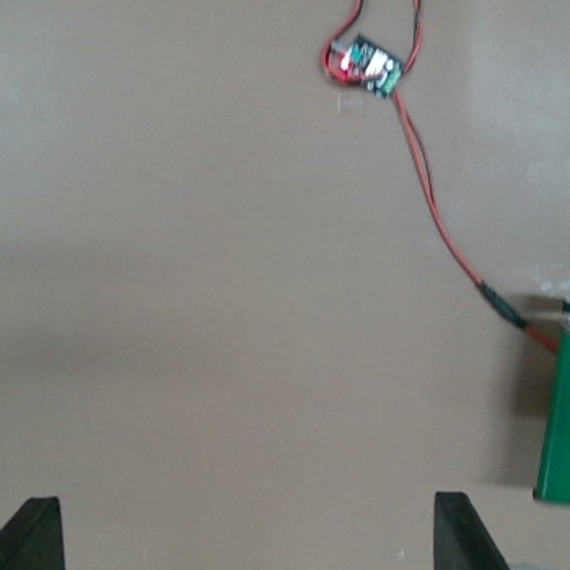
Query: Please state the horizontal and vertical adjustment that aligns the gripper's axis with the small circuit board @ <368, 67>. I need it in centimeters. Round it.
Result: About 8 cm to the right and 20 cm up.
Query: how far forward must the claw go to be level with the small circuit board @ <368, 67>
I need it in centimeters. Round it.
Result: 39 cm more.
